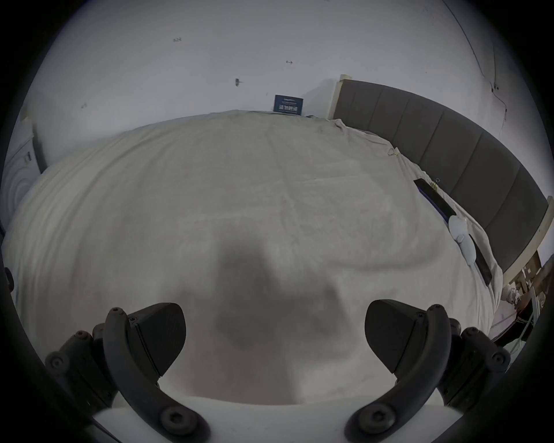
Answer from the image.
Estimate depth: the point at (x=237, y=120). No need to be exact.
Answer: 54 centimeters
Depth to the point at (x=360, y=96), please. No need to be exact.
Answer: 59 centimeters
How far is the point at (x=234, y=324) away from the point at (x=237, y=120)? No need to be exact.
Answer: 64 centimeters
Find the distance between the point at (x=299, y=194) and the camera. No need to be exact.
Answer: 24 centimeters
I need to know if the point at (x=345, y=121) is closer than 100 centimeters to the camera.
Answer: yes
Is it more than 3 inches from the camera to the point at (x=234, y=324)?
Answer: yes
